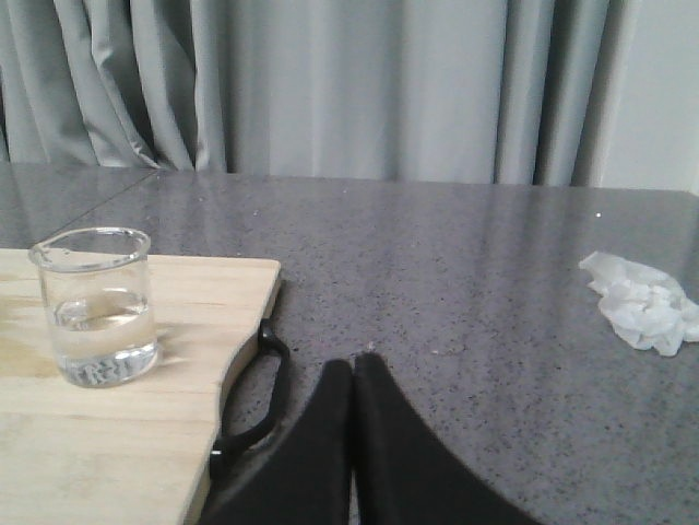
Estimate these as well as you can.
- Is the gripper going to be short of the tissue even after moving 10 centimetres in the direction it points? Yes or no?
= Yes
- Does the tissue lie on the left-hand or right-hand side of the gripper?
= right
